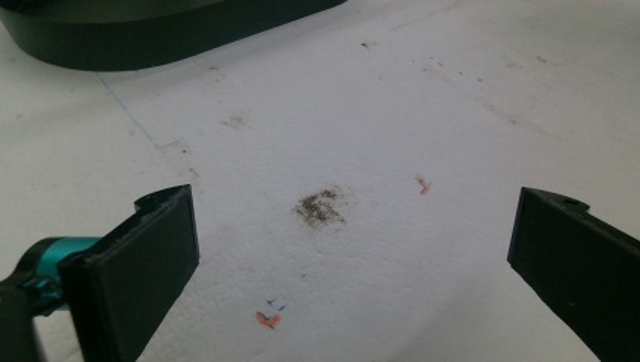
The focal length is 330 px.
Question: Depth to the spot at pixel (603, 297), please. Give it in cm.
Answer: 6.5

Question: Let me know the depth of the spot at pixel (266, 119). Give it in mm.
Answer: 189

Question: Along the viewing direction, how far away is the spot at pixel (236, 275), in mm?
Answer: 130

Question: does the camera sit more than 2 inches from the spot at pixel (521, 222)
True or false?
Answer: true

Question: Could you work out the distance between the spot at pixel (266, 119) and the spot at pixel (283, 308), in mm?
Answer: 107

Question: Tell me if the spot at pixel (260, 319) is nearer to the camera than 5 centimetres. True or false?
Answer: false

